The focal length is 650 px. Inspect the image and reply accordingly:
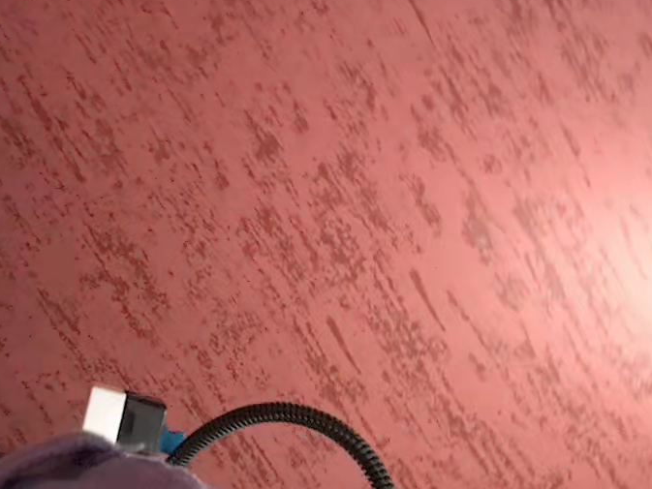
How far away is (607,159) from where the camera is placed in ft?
2.128

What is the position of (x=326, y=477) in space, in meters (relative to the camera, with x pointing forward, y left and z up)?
(0.715, 0.002, -0.237)

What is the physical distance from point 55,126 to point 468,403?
484mm

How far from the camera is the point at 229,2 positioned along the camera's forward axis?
611mm

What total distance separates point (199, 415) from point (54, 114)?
1.105 feet

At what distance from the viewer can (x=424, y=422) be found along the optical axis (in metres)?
0.699

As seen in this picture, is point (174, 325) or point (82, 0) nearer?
point (82, 0)

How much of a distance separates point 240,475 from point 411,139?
37.0 cm

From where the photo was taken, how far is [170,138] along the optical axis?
63.5 centimetres

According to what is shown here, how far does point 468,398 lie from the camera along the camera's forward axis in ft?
2.277

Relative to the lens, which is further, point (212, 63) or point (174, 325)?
point (174, 325)

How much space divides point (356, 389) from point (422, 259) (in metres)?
0.138

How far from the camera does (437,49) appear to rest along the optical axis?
2.053 ft

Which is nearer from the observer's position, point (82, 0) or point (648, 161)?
point (82, 0)

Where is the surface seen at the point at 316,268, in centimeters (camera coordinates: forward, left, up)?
(66.4, 1.5, -2.4)

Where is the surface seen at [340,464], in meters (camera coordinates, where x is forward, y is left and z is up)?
(0.710, -0.012, -0.221)

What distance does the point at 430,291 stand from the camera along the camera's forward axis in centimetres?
67.0

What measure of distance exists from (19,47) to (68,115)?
77 mm

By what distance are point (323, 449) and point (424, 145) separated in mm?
302

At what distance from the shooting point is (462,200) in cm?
65.3

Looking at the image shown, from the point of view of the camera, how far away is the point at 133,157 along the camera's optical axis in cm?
63.8
